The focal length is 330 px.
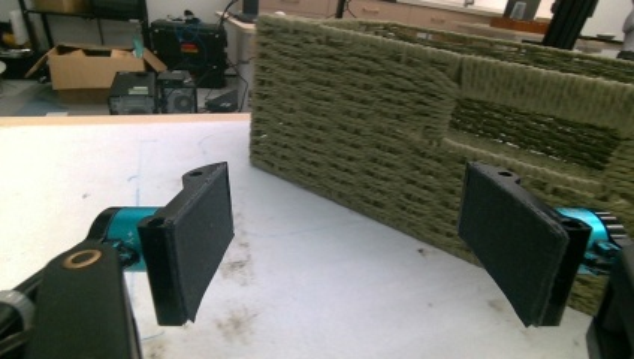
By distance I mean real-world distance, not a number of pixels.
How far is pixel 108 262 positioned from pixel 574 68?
0.45m

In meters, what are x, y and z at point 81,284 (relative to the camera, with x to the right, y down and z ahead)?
(-0.041, 0.018, 0.056)

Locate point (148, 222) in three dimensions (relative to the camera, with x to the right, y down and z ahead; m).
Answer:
(-0.037, 0.009, 0.071)

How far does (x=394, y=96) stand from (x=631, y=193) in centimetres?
13.1

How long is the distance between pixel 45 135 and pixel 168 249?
318mm

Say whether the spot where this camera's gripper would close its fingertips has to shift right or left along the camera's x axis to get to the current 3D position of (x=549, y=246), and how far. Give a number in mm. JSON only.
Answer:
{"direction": "right", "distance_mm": 38}

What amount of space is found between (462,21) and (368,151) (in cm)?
315.3

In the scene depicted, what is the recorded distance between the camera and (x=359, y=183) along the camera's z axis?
23.7cm

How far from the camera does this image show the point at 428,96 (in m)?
0.20

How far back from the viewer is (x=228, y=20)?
1.39m

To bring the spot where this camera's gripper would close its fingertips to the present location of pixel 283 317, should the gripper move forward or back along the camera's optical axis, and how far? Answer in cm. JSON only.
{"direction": "forward", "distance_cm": 5.0}

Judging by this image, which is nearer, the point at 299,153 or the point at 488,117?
the point at 299,153

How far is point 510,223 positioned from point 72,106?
2.51m

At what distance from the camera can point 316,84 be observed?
235 mm

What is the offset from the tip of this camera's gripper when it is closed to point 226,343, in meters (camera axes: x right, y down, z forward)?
(-0.051, 0.073, 0.036)

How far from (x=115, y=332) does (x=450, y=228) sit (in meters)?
0.20

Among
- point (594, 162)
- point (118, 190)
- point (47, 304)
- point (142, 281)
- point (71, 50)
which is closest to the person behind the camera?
point (47, 304)

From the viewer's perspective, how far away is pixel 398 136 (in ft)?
0.71

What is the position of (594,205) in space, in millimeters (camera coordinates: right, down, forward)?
(146, 14, 169)

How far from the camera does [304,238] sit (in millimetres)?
213

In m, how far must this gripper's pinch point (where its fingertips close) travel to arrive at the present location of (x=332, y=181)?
0.14

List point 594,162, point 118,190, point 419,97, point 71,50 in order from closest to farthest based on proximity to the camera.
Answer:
point 419,97 < point 118,190 < point 594,162 < point 71,50

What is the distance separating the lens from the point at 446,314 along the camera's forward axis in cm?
17.2

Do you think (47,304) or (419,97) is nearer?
(47,304)

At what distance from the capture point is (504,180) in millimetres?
89

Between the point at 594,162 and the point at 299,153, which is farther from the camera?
the point at 594,162

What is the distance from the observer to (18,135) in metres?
0.29
